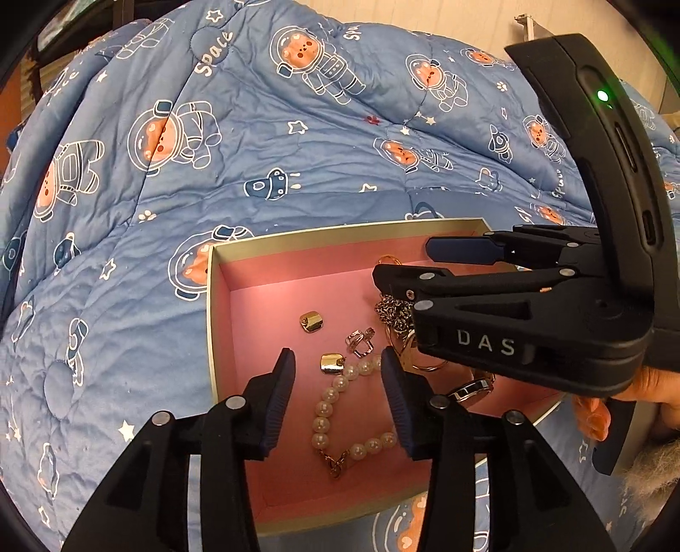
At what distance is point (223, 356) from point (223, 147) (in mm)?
227

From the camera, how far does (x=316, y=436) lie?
0.414 feet

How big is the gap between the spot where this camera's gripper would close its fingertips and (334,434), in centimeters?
4.9

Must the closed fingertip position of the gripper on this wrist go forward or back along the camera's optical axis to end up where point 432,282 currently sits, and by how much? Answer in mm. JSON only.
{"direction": "back", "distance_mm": 28}

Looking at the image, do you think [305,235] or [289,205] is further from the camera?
[289,205]

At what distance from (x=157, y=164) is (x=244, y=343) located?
0.209 meters

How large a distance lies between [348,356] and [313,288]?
5.4 centimetres

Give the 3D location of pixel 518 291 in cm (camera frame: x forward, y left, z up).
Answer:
(7.4, -6.1, -0.2)

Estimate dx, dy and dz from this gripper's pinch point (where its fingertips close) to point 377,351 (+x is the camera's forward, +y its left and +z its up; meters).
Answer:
(0.031, -0.025, -0.007)

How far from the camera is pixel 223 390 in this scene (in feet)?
0.339

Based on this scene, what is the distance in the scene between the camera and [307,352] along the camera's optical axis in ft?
0.514

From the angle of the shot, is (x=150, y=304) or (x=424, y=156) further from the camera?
(x=424, y=156)

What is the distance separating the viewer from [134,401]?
0.115m

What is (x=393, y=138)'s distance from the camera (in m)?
0.315

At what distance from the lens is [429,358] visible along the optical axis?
0.535 ft

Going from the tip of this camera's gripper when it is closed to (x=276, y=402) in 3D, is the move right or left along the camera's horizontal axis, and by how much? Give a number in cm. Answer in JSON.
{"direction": "left", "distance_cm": 2.1}

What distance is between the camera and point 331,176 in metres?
0.265

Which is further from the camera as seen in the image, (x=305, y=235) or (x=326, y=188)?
(x=326, y=188)

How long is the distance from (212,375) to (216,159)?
232 mm

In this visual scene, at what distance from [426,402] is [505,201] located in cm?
28.4

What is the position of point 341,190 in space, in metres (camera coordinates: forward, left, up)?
(0.259, -0.002, 0.100)

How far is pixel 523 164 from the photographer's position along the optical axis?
1.053 ft

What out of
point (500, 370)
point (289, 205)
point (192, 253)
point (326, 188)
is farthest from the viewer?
point (326, 188)

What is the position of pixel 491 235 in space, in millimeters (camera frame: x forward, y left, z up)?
(140, -94, 32)

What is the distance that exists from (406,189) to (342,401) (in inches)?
9.35

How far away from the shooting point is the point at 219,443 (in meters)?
0.055

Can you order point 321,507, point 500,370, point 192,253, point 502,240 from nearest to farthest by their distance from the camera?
1. point 500,370
2. point 321,507
3. point 502,240
4. point 192,253
